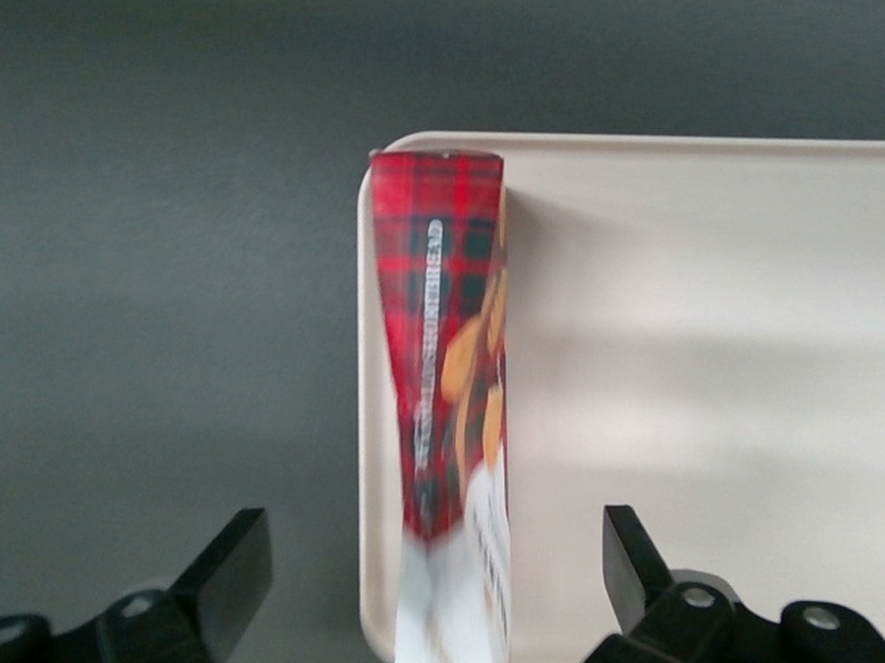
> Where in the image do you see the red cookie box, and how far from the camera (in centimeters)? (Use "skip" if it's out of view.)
443,350, 17.5 cm
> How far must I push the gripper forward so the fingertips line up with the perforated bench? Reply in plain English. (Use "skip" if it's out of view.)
skip
